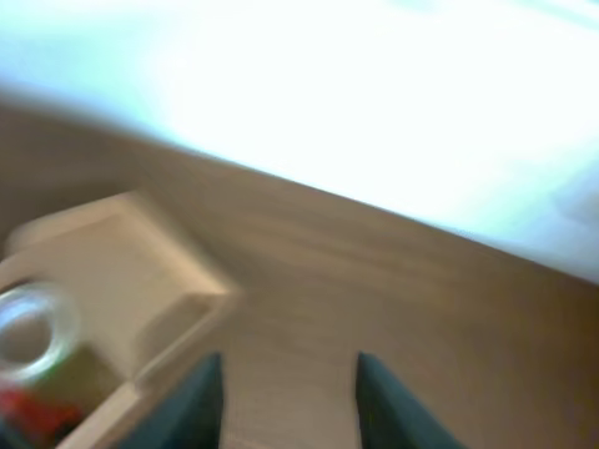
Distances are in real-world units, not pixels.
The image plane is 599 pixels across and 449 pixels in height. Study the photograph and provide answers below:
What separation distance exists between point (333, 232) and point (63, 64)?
473 millimetres

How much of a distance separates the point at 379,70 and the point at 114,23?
1.105 ft

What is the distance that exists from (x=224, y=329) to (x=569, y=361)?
1.757ft

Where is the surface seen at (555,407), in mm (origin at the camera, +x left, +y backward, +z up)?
(-372, -591, -265)

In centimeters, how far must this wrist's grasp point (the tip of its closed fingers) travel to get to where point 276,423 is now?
45.2

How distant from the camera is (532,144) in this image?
535mm

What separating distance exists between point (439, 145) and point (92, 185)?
19.98 inches

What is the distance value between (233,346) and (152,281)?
5.55 inches

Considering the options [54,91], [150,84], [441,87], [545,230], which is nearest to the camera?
[441,87]

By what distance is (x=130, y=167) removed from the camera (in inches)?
24.64

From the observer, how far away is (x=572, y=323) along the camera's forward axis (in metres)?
0.671

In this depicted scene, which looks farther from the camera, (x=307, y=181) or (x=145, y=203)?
(x=307, y=181)

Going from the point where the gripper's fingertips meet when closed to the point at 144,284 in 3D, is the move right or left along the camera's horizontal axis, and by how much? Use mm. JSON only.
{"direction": "left", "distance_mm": 207}

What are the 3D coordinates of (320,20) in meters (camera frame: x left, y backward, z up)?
(-0.023, -0.448, 0.227)

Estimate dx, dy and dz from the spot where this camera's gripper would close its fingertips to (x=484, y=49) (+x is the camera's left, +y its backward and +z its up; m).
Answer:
(-0.204, -0.347, 0.226)

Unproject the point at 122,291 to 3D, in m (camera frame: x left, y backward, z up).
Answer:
(0.234, -0.530, -0.088)

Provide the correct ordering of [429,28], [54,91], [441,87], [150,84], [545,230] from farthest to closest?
1. [545,230]
2. [54,91]
3. [150,84]
4. [441,87]
5. [429,28]

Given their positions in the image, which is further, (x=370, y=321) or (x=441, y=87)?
(x=370, y=321)

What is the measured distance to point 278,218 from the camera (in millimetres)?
642

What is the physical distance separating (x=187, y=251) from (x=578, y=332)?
637 mm

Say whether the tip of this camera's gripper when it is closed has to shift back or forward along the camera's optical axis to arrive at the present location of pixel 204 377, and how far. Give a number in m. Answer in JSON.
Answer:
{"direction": "back", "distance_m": 0.017}

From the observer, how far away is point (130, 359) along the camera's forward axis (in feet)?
1.614

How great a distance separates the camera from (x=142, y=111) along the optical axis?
0.622 metres

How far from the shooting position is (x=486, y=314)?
0.642 m

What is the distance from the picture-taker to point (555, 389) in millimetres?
605

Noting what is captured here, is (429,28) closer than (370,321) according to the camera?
Yes

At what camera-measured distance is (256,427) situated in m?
0.487
